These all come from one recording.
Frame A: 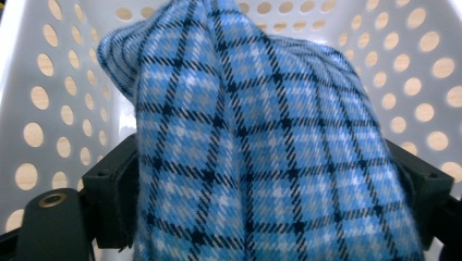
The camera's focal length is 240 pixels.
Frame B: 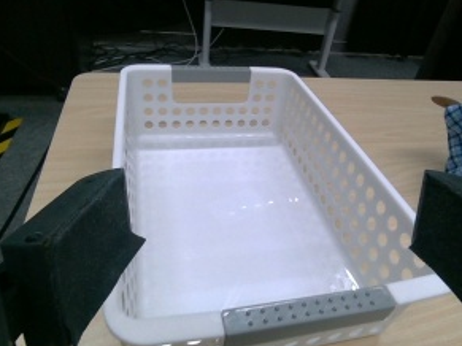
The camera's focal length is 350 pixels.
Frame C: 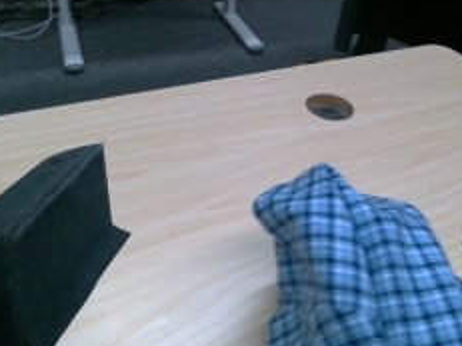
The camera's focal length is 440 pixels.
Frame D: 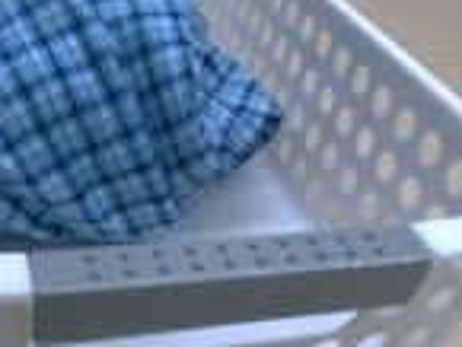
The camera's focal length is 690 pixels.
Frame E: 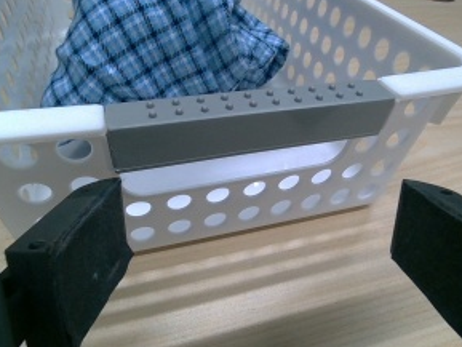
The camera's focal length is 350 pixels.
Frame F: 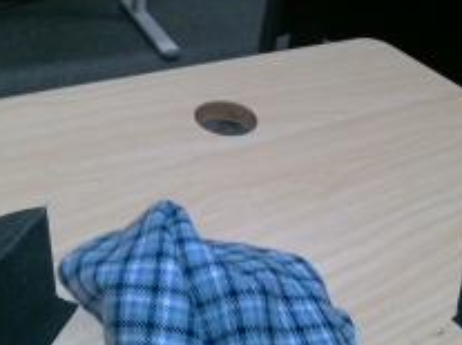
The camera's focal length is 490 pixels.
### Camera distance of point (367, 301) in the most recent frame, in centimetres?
26.3

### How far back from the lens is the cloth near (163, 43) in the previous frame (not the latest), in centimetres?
14.5

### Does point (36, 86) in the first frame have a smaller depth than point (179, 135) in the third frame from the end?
Yes.

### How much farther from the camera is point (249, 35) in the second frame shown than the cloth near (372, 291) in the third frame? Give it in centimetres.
221.1

